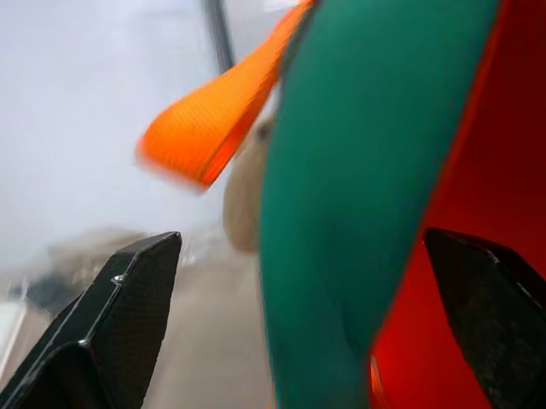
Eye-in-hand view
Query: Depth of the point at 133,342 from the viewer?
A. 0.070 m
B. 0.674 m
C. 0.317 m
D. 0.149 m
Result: A
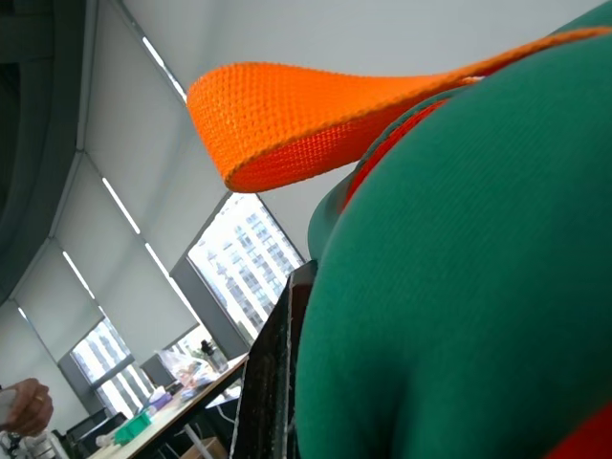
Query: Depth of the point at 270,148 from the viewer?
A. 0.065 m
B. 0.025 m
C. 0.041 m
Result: A
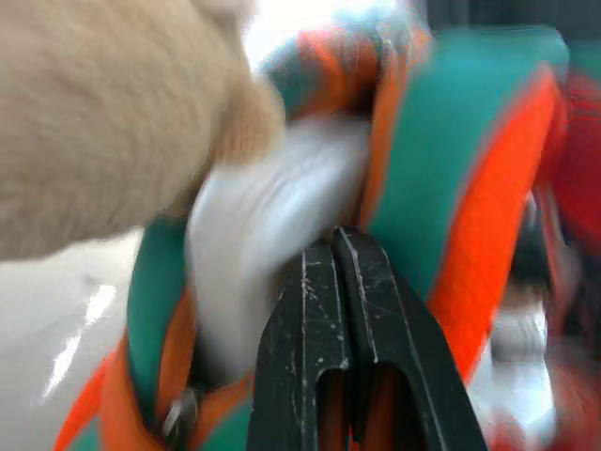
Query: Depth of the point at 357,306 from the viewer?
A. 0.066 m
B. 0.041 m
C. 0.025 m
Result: A
